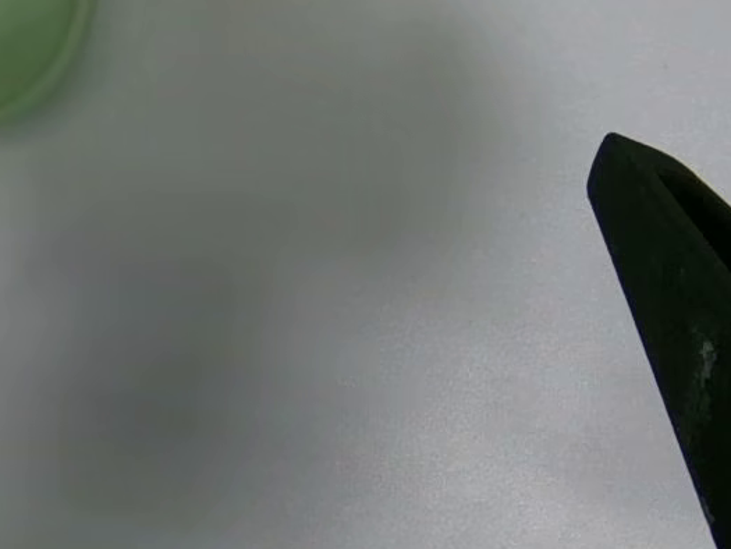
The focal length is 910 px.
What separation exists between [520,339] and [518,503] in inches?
1.47

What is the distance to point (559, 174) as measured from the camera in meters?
0.209

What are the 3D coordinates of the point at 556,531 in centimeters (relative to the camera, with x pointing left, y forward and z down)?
(-4.0, 22.0, 5.7)

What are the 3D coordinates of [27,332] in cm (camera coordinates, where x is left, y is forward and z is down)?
(8.3, 21.3, 1.5)

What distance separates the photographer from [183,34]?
20.3 cm

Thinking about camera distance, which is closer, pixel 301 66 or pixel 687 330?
pixel 687 330

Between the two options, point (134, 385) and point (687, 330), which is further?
point (134, 385)

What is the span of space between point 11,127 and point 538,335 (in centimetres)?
13.1

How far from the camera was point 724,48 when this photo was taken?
0.206 metres

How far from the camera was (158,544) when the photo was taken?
220 millimetres

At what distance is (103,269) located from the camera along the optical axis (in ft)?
0.691

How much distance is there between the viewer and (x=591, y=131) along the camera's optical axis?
20.8 cm

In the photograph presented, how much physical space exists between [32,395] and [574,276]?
0.129m

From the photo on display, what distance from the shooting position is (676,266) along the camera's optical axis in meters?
0.106

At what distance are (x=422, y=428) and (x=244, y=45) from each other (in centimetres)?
9.6

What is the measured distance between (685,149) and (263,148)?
89 millimetres

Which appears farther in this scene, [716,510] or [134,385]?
[134,385]

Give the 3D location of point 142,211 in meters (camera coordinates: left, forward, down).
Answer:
(0.053, 0.209, -0.015)

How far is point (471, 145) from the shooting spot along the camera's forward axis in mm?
208

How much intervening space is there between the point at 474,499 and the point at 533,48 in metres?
0.101

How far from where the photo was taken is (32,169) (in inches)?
8.15
